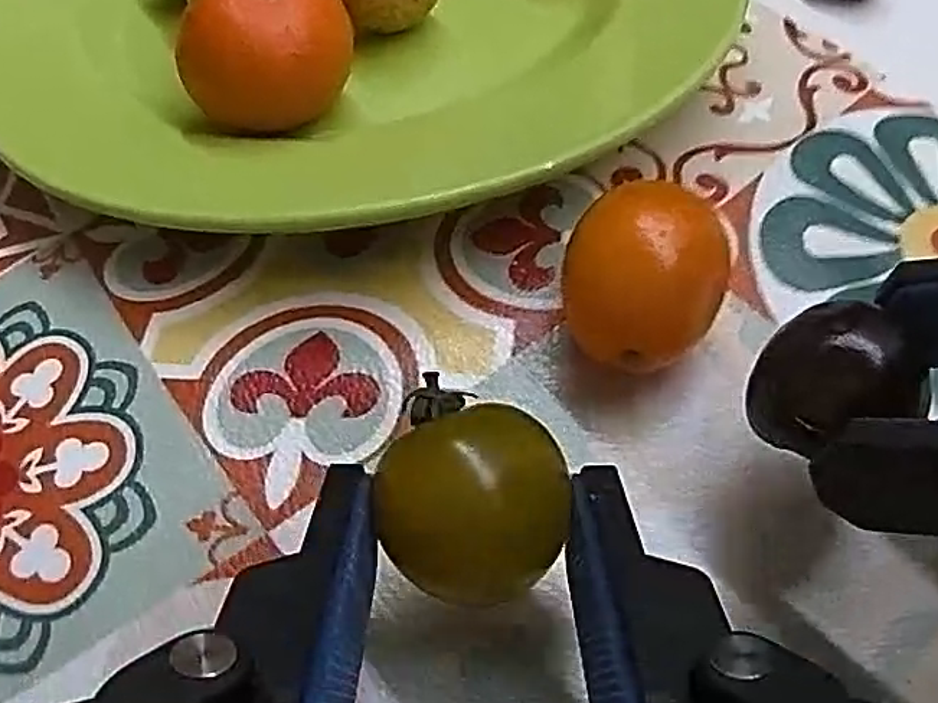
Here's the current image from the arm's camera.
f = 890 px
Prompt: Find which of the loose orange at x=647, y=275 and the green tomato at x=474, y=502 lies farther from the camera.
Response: the loose orange

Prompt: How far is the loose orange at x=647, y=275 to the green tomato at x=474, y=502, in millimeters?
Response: 55 mm

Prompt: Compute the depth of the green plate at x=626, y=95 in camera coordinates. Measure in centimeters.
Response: 18.6 cm

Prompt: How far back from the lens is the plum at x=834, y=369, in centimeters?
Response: 11.9 cm

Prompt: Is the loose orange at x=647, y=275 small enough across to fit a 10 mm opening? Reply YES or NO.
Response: NO

